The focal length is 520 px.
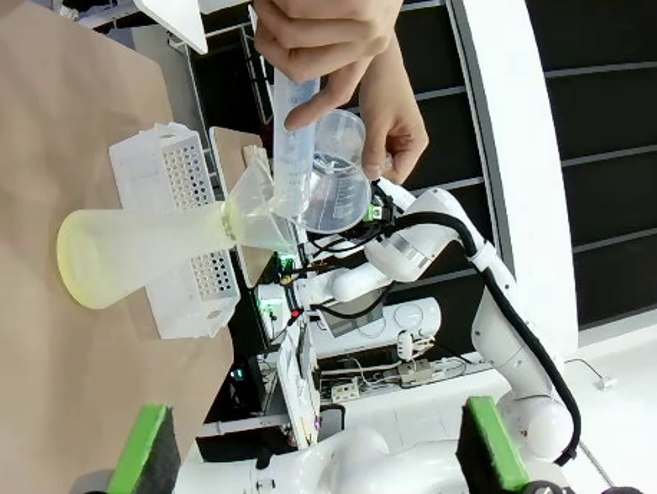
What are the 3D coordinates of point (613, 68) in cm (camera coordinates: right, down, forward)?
(270.4, -172.1, 423.0)

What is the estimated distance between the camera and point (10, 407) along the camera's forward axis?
1.087 feet

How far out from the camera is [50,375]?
399 millimetres

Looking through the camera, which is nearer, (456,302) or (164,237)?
(164,237)

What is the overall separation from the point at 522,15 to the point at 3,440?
180.97 inches

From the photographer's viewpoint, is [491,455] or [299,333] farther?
[299,333]

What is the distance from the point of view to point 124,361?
54.7cm

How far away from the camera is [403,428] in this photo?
172.01 inches

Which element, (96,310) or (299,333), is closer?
(96,310)

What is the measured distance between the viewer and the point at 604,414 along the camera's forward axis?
12.876 feet

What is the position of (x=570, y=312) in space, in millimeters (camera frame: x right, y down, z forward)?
(2352, 616, 4649)

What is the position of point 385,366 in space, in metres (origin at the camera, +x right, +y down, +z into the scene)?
(0.576, 1.210, 5.138)

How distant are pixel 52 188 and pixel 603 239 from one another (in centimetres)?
514.8

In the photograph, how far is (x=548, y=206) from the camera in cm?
436.1

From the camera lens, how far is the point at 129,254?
1.540ft

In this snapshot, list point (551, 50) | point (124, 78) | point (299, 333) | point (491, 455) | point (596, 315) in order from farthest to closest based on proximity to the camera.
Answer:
1. point (596, 315)
2. point (551, 50)
3. point (299, 333)
4. point (124, 78)
5. point (491, 455)

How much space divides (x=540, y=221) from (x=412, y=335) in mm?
1783

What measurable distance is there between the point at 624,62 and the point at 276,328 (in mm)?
4320

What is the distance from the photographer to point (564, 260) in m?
4.504

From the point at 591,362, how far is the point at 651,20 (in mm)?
3505

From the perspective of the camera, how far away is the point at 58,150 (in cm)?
49.3

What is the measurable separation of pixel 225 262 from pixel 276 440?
1.803 meters

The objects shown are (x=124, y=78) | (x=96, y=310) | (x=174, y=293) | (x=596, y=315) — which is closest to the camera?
(x=96, y=310)
